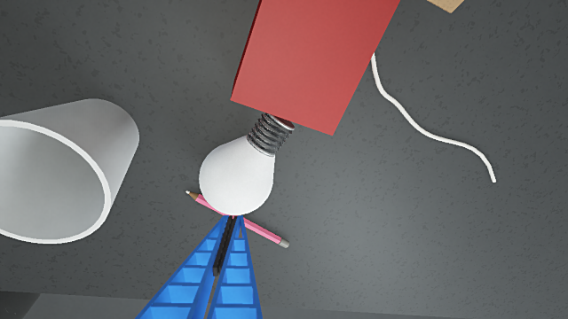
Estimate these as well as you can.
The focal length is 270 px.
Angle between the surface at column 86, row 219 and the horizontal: 82 deg
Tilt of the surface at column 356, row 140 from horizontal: 0 deg
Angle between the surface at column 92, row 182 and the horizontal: 82 deg
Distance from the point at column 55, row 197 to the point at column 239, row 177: 12.0 centimeters
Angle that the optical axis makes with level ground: 62 deg
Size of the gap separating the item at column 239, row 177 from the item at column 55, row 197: 4.7 centimeters
